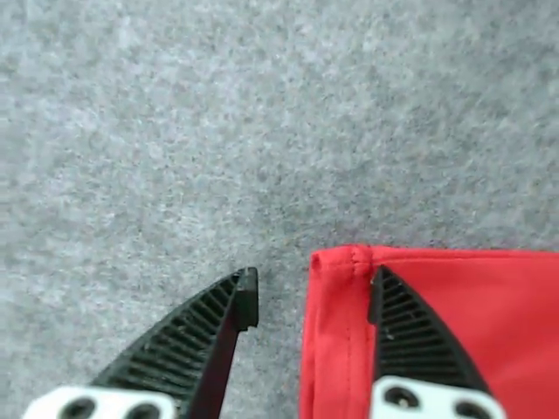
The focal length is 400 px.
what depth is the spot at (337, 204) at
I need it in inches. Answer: 4.9 in
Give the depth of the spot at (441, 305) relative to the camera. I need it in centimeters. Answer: 11.9 cm
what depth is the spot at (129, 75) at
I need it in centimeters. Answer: 12.1 cm
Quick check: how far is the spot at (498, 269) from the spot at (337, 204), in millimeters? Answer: 50 mm
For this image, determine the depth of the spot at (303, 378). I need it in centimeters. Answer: 13.1 cm
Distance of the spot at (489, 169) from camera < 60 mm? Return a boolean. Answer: false
